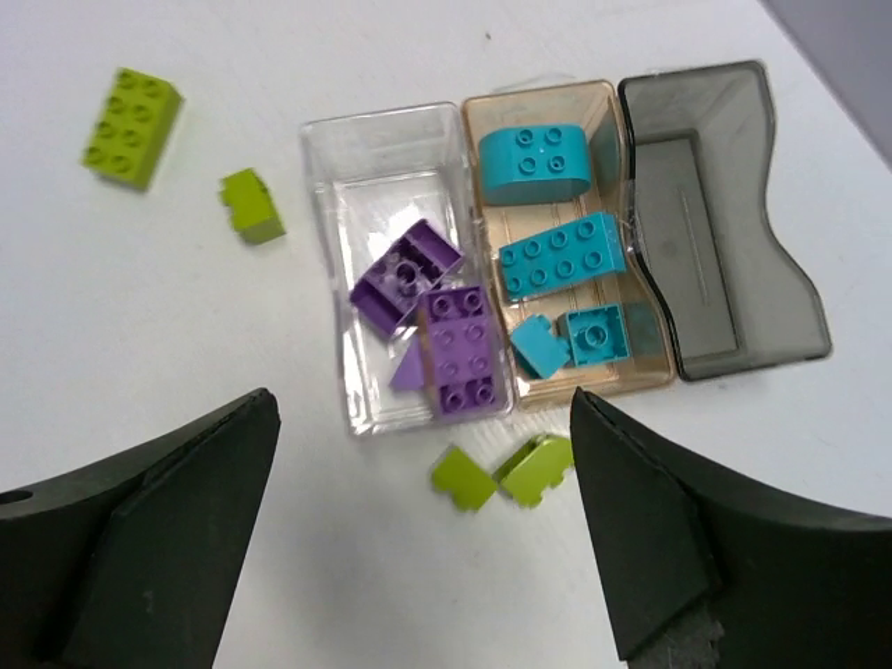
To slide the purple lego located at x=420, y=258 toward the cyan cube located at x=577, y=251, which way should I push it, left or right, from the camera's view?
right
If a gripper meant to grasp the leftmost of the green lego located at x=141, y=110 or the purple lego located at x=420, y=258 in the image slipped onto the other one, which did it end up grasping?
the purple lego
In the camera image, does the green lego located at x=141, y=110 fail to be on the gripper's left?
no
